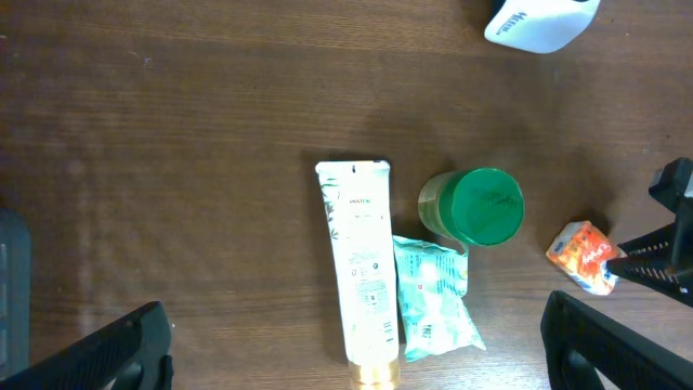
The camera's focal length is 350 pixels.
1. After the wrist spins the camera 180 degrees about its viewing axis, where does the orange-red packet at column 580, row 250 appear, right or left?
Left.
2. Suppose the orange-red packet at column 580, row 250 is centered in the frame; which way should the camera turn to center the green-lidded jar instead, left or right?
Left.
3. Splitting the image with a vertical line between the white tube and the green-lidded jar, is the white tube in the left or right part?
Left.
